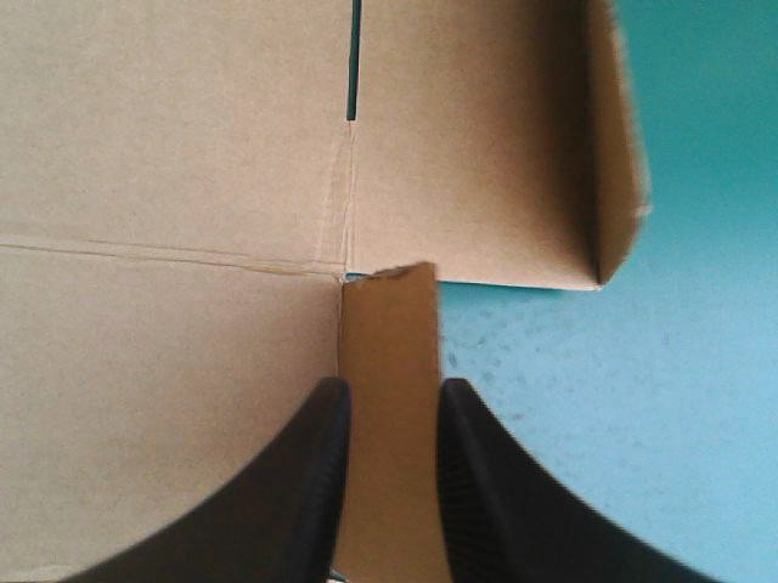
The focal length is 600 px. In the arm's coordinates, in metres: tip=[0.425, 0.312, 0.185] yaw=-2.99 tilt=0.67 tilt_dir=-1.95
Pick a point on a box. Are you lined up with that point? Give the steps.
Box: at (196, 194)
Going straight down, the gripper lands at: (287, 403)
Offset right in the image ≈ -0.037 m
Offset up in the image ≈ 0.070 m
Image right, in the arm's axes = (cos(yaw), sin(yaw)) = (cos(-2.99), sin(-2.99)) = (-0.989, -0.151)
Image up, in the arm's axes = (-sin(yaw), cos(yaw)) = (0.151, -0.989)
Move = offset right × image right + offset up × image up = -0.037 × (-0.989, -0.151) + 0.070 × (0.151, -0.989) = (0.047, -0.064) m
New position = tip + move = (0.425, 0.312) + (0.047, -0.064) = (0.472, 0.248) m
Length of the move = √(0.047² + (-0.064)²) = 0.079 m
Lined up (within 0.02 m)? 0.079 ≥ 0.02, so no
